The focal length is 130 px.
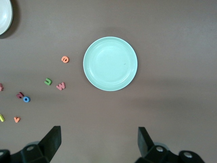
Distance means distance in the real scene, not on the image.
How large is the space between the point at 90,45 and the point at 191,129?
53.6 centimetres

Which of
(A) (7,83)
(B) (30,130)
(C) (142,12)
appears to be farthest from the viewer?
(B) (30,130)

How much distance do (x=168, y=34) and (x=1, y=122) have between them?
31.42 inches

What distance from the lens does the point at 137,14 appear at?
0.458 m

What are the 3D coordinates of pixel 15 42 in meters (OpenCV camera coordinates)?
(-0.367, -0.155, 0.505)

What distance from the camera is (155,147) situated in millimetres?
108

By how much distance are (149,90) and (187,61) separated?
0.578ft

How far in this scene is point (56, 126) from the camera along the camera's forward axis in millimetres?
147

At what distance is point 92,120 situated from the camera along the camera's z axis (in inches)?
22.36

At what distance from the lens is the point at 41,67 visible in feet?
1.719

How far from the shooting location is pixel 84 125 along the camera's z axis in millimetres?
576

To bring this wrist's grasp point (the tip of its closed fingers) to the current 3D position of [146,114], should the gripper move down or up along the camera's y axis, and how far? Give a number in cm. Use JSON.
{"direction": "down", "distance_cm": 7.7}

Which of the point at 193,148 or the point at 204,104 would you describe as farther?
the point at 193,148

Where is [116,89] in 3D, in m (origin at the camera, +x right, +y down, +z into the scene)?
(0.027, 0.030, 0.507)

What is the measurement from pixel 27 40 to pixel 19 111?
311mm

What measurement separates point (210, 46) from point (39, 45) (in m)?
0.635

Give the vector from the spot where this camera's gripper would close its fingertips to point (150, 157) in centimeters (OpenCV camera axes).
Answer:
(4.1, -0.5, -6.8)

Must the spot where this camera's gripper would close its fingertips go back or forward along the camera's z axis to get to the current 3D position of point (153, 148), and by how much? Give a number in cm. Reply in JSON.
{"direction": "back", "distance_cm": 5.8}

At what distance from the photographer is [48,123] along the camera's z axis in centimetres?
58.5

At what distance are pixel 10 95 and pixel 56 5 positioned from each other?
422 millimetres

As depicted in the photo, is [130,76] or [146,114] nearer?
[130,76]

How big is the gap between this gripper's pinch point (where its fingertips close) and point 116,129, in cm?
43.4

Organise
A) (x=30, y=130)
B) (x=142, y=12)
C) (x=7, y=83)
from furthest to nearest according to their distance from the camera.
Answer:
(x=30, y=130), (x=7, y=83), (x=142, y=12)

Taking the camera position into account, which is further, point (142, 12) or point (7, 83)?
point (7, 83)

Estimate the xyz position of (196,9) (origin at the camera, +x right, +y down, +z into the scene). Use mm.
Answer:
(298, -248, 444)

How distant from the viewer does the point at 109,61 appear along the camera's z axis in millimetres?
498

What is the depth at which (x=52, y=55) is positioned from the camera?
50.9cm
